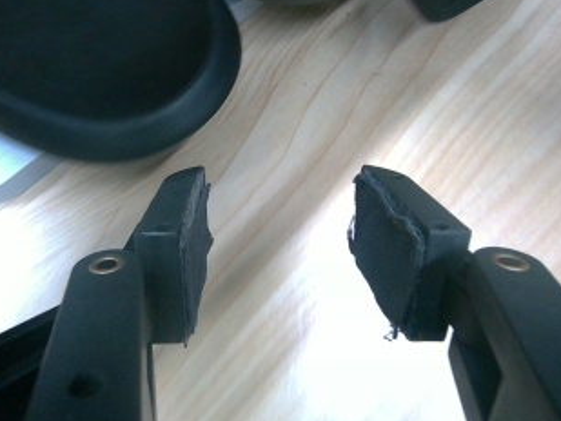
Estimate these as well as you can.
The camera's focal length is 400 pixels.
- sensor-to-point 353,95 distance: 170 mm
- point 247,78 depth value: 165 mm
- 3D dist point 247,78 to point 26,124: 87 mm
